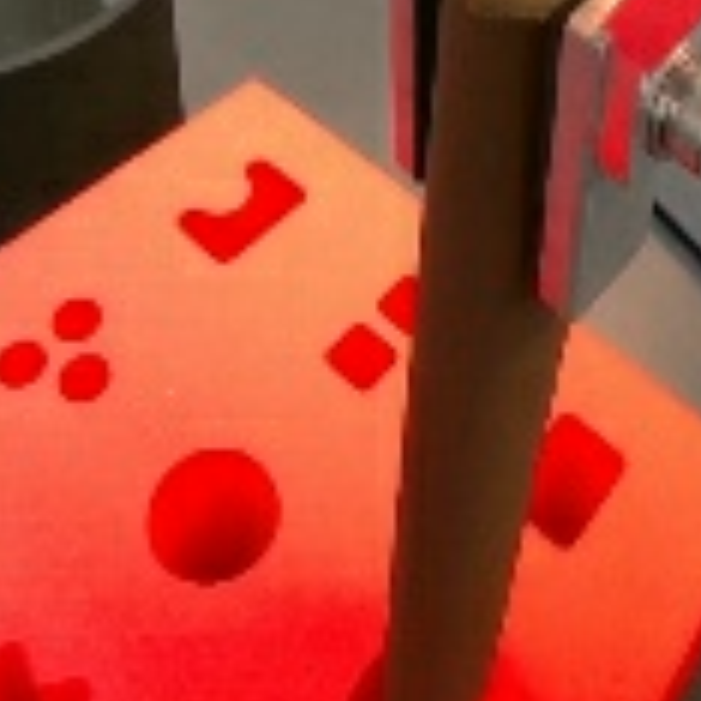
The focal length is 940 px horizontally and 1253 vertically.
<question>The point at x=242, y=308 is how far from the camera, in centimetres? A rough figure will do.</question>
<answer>31cm</answer>
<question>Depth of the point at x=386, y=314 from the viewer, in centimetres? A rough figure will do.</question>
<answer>31cm</answer>
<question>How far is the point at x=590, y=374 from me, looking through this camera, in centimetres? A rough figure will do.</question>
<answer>29cm</answer>
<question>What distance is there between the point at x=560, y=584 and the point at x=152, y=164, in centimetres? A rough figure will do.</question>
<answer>19cm</answer>
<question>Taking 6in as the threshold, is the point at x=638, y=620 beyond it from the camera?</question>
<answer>yep</answer>
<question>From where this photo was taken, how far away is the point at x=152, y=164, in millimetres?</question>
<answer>344mm</answer>
